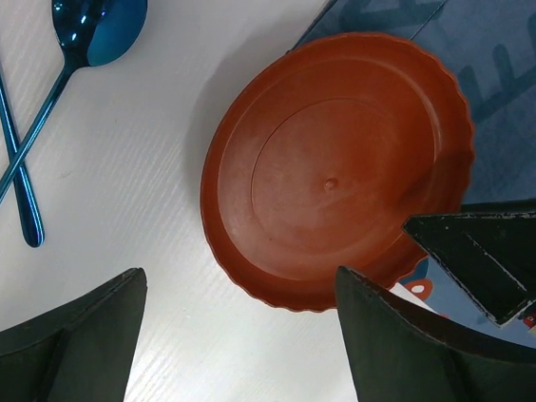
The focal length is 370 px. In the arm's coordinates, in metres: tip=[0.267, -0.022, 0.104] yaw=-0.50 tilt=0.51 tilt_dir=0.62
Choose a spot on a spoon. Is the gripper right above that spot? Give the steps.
Spoon: pixel (97, 30)
Going straight down, the gripper lands at: (209, 207)
Offset right in the picture ≈ -0.049 m
Offset up in the picture ≈ 0.094 m
Picture right, in the arm's axes = (cos(yaw), sin(yaw)) = (cos(-0.50), sin(-0.50)) = (0.878, -0.479)
Picture up, in the arm's axes = (-sin(yaw), cos(yaw)) = (0.479, 0.878)
Move = offset right × picture right + offset up × picture up = -0.049 × (0.878, -0.479) + 0.094 × (0.479, 0.878) = (0.002, 0.106) m
Goal = tip + move = (0.267, -0.022) + (0.002, 0.106) = (0.269, 0.084) m
Distance to move = √(0.002² + 0.106²) = 0.106 m
Lined up (within 0.02 m)? 0.106 ≥ 0.02, so no
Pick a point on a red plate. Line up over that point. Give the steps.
Red plate: pixel (344, 142)
Going straight down, the gripper lands at: (209, 207)
Offset right in the picture ≈ 0.086 m
Offset up in the picture ≈ 0.034 m
Picture right, in the arm's axes = (cos(yaw), sin(yaw)) = (cos(-0.50), sin(-0.50)) = (0.878, -0.479)
Picture up, in the arm's axes = (-sin(yaw), cos(yaw)) = (0.479, 0.878)
Move = offset right × picture right + offset up × picture up = 0.086 × (0.878, -0.479) + 0.034 × (0.479, 0.878) = (0.092, -0.011) m
Goal = tip + move = (0.267, -0.022) + (0.092, -0.011) = (0.359, -0.033) m
Distance to move = √(0.092² + (-0.011)²) = 0.093 m
Lined up before moving (within 0.02 m)? 0.093 ≥ 0.02, so no
